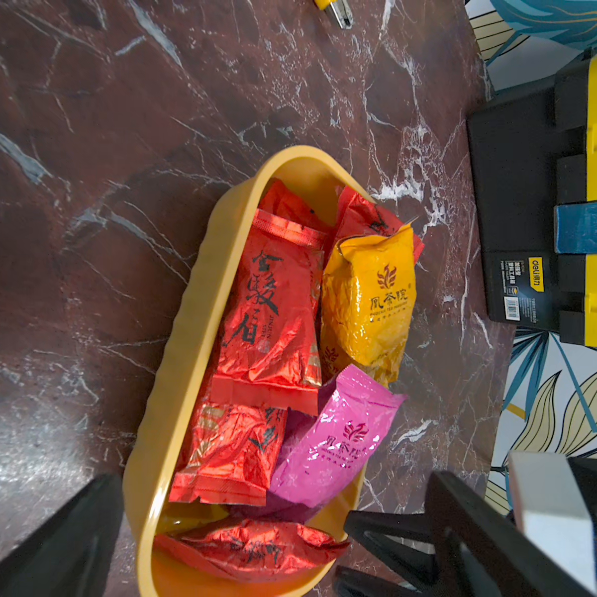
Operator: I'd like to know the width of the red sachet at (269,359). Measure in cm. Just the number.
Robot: 4.3
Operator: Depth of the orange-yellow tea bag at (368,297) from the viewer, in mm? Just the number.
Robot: 178
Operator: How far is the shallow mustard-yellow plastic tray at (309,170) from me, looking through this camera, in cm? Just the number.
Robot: 20.4
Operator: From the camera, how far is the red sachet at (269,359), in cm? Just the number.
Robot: 15.7
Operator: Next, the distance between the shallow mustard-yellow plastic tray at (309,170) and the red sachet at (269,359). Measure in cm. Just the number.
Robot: 11.2
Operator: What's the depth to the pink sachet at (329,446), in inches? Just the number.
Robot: 7.4
